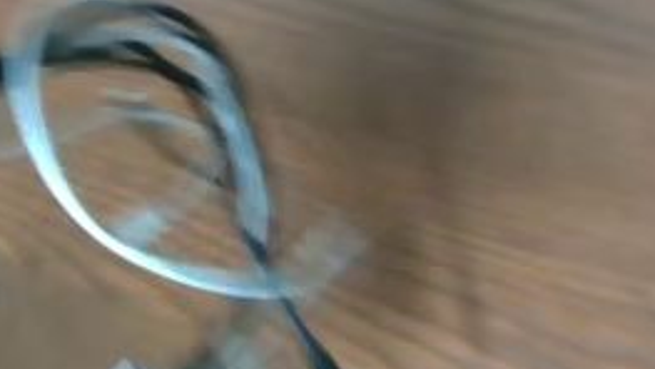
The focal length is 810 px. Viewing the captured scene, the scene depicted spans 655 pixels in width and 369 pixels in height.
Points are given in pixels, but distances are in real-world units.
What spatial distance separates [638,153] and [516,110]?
0.225 feet

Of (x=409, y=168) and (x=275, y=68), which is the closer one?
(x=409, y=168)

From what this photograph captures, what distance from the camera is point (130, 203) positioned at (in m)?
0.532

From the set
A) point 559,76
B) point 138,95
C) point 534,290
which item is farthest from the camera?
point 138,95

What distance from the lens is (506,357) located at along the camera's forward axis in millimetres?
375

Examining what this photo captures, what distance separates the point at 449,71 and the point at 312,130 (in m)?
0.088

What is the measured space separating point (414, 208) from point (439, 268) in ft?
0.123

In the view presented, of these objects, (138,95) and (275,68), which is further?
(138,95)

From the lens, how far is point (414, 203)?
1.413 feet

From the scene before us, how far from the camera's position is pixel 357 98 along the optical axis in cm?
47.5

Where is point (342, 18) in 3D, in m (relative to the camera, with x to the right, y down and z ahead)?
(0.010, -0.101, 0.502)

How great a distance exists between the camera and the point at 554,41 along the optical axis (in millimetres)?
426

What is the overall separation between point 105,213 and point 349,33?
0.198 m

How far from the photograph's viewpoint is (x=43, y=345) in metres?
0.525

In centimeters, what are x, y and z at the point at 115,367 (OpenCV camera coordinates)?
(-12.6, 11.0, 48.9)

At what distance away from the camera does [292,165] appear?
479 mm

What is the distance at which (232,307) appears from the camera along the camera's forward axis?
0.463 meters

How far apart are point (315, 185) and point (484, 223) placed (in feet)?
0.349

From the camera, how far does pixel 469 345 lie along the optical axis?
15.22 inches

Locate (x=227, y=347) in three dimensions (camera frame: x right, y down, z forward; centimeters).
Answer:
(-5.5, 9.2, 45.5)

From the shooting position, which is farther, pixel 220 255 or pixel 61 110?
pixel 61 110

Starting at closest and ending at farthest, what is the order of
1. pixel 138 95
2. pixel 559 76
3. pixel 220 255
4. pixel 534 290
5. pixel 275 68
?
pixel 534 290, pixel 559 76, pixel 220 255, pixel 275 68, pixel 138 95

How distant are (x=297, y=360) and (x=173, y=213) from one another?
5.39 inches
